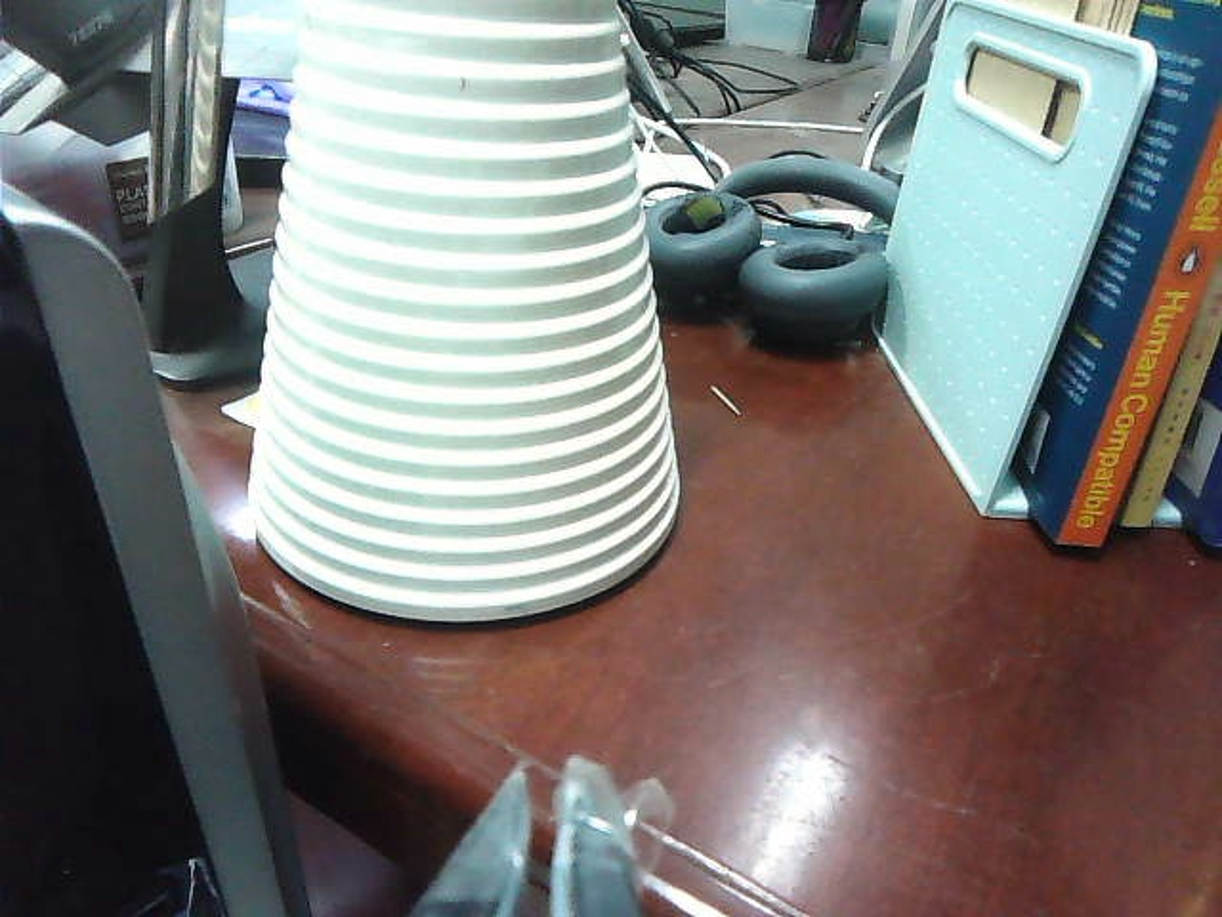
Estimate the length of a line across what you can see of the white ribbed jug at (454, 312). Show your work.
Physical size ≈ 12.7 cm
Endpoints: (268, 312), (653, 312)
Apparent size = 653 - 268 = 385 px
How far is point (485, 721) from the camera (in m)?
0.265
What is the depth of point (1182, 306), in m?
0.300
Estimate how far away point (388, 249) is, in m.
0.251
